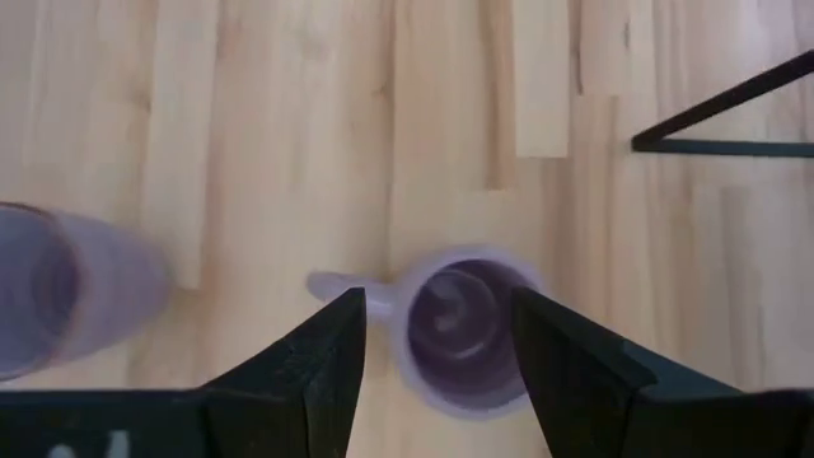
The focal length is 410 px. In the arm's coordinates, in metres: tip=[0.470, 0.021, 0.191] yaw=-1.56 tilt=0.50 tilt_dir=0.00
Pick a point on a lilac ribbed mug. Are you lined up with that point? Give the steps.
Lilac ribbed mug: pixel (445, 311)
Where the gripper would land: (416, 294)
Offset right in the picture ≈ 0.020 m
Offset up in the picture ≈ -0.011 m
Picture right, in the arm's axes = (cos(yaw), sin(yaw)) = (cos(-1.56), sin(-1.56)) = (0.011, -1.000)
Picture up, in the arm's axes = (-sin(yaw), cos(yaw)) = (1.000, 0.011)
Move = offset right × picture right + offset up × picture up = 0.020 × (0.011, -1.000) + (-0.011) × (1.000, 0.011) = (-0.011, -0.020) m
Target = tip + move = (0.470, 0.021) + (-0.011, -0.020) = (0.459, 0.001) m
Distance to move = √((-0.011)² + (-0.020)²) = 0.023 m
Lined up (within 0.02 m)? 0.023 ≥ 0.02, so no
